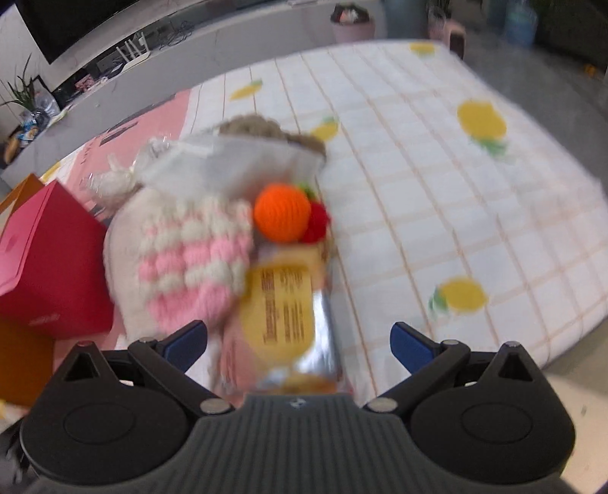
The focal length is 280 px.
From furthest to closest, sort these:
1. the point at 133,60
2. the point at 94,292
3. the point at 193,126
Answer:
the point at 133,60 > the point at 193,126 > the point at 94,292

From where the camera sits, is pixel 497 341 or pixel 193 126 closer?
pixel 497 341

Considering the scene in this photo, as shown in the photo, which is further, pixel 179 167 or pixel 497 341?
pixel 179 167

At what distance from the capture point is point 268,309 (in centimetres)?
17.4

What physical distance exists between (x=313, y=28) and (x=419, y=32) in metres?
0.573

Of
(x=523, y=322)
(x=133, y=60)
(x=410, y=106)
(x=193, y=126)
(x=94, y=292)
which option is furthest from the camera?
(x=133, y=60)

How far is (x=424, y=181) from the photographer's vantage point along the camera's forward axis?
0.237 m

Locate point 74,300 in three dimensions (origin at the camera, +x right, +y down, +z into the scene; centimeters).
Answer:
(-20.2, 3.9, 19.3)

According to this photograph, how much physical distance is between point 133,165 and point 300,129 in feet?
0.638

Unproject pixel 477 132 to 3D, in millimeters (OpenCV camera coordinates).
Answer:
(203, -142, 257)

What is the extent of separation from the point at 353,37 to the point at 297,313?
4.290ft

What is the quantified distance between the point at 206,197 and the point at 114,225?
117 mm

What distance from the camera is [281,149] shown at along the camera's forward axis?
20.8 cm

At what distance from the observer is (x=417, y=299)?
7.46 inches

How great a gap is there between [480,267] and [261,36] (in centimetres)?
158.6

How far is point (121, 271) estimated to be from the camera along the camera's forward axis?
216 millimetres

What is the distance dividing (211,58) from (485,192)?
5.216ft

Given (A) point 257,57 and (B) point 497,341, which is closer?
(B) point 497,341

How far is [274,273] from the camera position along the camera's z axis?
18.7 cm

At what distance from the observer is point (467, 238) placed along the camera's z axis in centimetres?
20.3

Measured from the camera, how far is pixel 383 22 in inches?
43.65

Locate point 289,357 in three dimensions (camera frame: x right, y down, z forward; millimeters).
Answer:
(-6, 59, 159)

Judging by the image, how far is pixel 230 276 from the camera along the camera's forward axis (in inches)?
7.01
